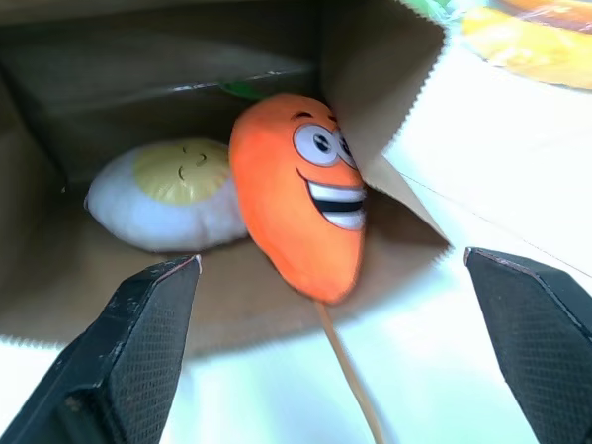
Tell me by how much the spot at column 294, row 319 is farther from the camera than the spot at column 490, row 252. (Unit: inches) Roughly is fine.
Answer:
3 inches
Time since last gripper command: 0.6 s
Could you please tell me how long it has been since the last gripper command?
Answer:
It has been 0.6 seconds since the last gripper command.
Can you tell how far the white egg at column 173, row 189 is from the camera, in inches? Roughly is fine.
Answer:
7 inches
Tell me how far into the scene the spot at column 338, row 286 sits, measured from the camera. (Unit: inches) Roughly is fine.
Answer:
7 inches
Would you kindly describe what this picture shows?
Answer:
Two gripper fingers face an open brown paper bag on a white surface, with a smiling orange toy and a white and yellow egg-like toy at its opening.
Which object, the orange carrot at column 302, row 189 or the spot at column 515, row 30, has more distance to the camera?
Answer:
the spot at column 515, row 30
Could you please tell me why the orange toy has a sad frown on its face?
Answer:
The orange toy isn't frowning; it has a wide, open smile.
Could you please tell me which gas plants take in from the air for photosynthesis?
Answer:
Carbon dioxide
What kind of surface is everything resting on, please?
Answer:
A plain white surface
